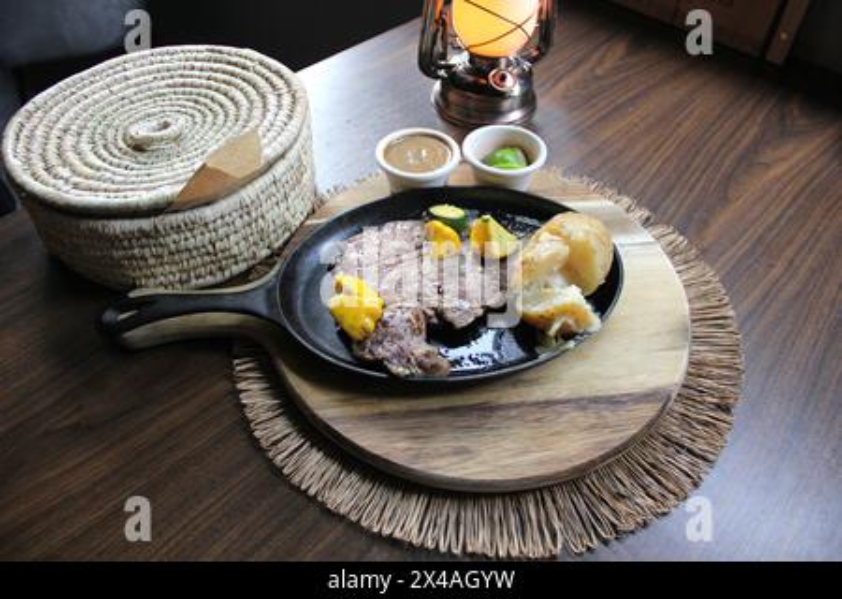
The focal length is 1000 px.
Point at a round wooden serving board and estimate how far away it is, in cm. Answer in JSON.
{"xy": [524, 401], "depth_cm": 69.0}
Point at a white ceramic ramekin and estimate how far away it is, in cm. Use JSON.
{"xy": [498, 141], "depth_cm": 83.5}
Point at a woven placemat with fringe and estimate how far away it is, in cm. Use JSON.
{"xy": [537, 508], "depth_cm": 65.3}
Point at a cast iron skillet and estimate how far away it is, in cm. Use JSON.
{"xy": [315, 319], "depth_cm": 73.7}
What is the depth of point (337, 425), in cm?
67.7
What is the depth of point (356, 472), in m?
0.671
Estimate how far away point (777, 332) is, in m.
0.751
